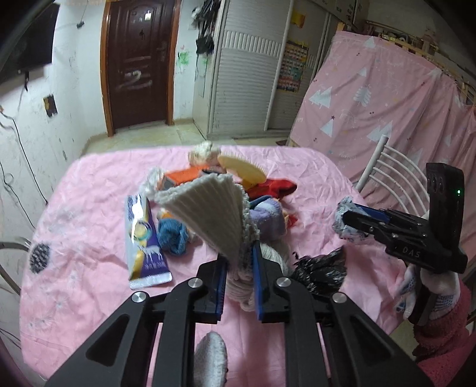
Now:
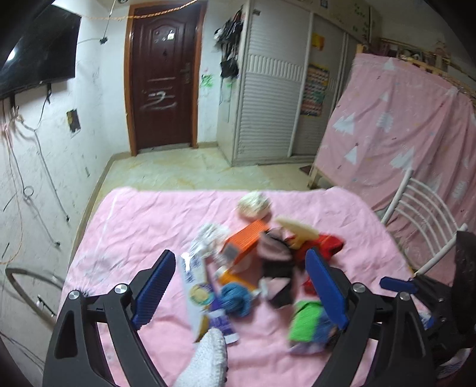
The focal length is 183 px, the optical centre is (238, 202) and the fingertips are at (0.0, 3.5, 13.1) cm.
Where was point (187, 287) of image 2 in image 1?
[128, 225]
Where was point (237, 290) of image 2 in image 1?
[170, 222]
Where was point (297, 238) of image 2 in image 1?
[243, 179]
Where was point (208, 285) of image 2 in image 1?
[147, 223]
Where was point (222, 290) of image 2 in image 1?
[158, 225]
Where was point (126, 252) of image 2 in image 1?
[83, 203]
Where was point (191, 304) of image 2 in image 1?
[129, 241]
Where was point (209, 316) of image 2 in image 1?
[143, 252]
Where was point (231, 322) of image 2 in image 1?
[167, 261]
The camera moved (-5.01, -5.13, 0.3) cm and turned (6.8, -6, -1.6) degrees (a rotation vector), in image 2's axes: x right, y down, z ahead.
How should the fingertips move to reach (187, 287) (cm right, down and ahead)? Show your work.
Same point in image 1: (128, 225)
Lens distortion: too large to triangulate
Depth by eye ≈ 18.5 cm
Right of the camera ≈ -5.8 cm
Down from the camera ≈ 9.6 cm
From the fingertips = (right, down, depth) − fingertips = (-5.8, 9.6, 18.5) − (0.0, 3.5, 13.1) = (-5.8, 6.1, 5.4) cm
Between the fingers? no
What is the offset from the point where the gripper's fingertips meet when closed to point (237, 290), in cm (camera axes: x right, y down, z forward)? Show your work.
Same point in image 1: (170, 222)
Lens distortion: too large to triangulate
Depth by eye ≈ 18.0 cm
Right of the camera ≈ -0.1 cm
Down from the camera ≈ 9.3 cm
From the fingertips = (right, down, depth) − fingertips = (-0.1, 9.3, 18.0) − (0.0, 3.5, 13.1) = (-0.1, 5.8, 4.9) cm
Between the fingers? no
